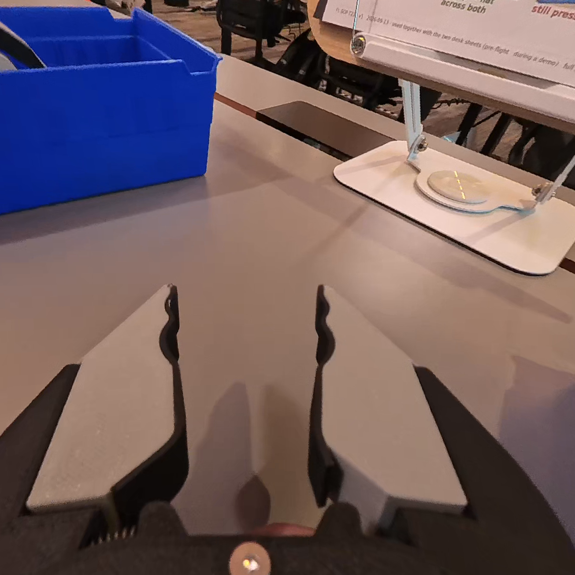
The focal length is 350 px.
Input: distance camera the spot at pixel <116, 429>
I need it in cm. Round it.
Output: Looks like 7 centimetres.
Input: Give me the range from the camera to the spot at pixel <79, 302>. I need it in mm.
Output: About 226 millimetres from the camera.
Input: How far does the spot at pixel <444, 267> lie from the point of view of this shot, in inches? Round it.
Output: Roughly 12 inches.
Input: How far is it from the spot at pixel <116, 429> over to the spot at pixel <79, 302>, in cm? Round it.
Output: They're about 19 centimetres apart.
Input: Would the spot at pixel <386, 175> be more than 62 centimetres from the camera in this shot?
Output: No.
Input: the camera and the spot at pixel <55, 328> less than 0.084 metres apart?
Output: No.
